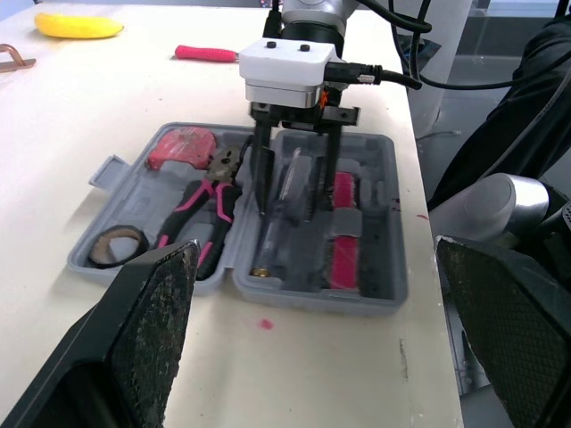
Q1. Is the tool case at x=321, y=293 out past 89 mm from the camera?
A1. yes

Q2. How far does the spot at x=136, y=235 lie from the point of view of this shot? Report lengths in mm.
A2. 260 mm

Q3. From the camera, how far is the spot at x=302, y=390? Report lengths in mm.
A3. 197 mm

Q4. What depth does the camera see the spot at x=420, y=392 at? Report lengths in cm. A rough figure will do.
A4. 20 cm

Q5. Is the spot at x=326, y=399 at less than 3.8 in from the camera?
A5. no

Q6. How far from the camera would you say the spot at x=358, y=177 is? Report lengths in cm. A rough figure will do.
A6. 31 cm

